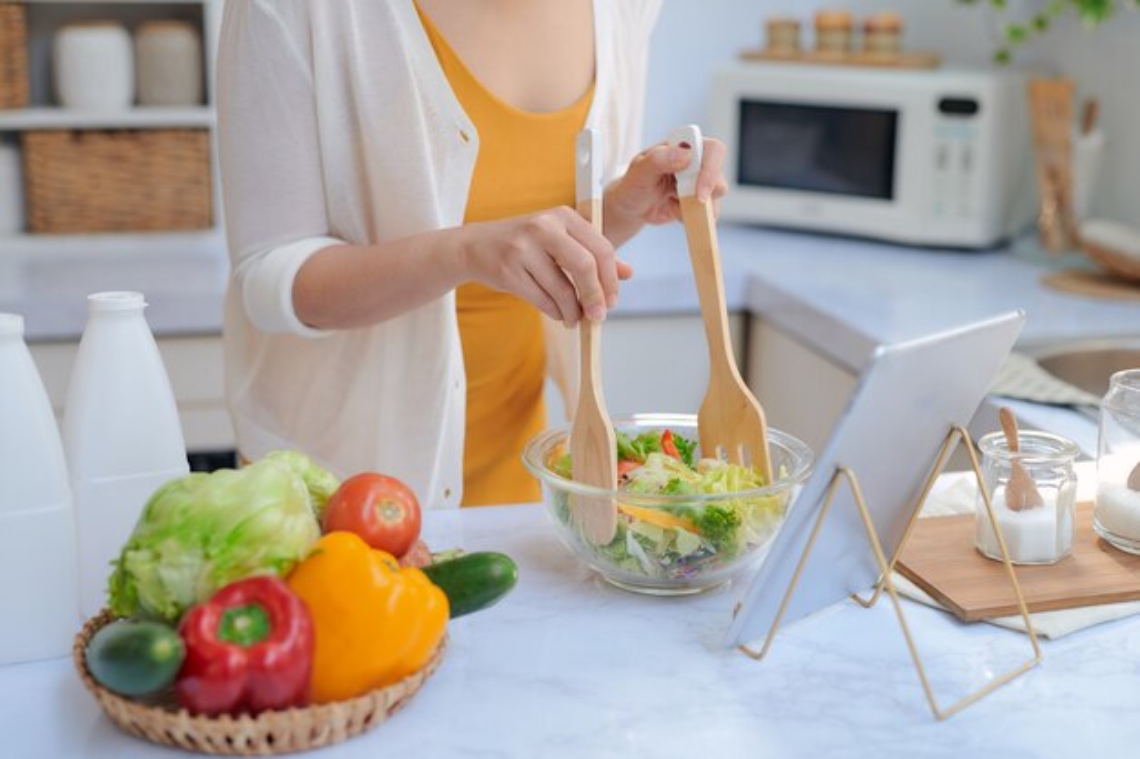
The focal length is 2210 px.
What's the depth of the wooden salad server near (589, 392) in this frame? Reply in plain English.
From where the picture was taken, the wooden salad server near (589, 392) is about 5.0ft away.
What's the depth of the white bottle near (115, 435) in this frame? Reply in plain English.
From where the picture was taken, the white bottle near (115, 435) is about 4.8ft away.
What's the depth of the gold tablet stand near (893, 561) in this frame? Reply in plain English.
From where the picture was taken, the gold tablet stand near (893, 561) is about 5.0ft away.
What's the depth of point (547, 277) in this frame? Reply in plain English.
From where the picture was taken, point (547, 277) is about 5.1ft away.
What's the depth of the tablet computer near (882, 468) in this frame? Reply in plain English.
From where the picture was taken, the tablet computer near (882, 468) is about 4.7ft away.
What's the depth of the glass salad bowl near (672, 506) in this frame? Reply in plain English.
From where the picture was taken, the glass salad bowl near (672, 506) is about 4.9ft away.
